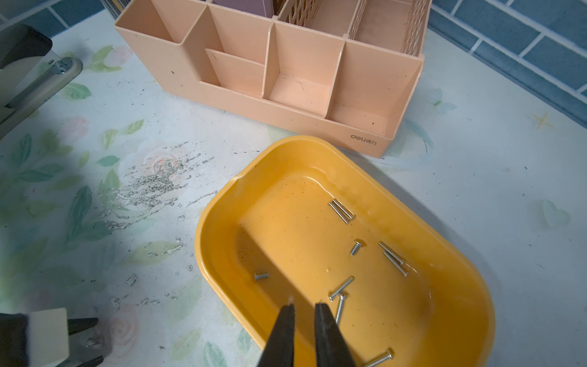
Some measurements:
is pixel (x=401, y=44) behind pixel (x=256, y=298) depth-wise yes
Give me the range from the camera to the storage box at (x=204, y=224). 19.7 centimetres
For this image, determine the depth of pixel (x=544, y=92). 33.6 centimetres
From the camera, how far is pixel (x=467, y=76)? 34.0 centimetres
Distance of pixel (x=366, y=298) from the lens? 22.8 centimetres
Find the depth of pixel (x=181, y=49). 23.7 centimetres
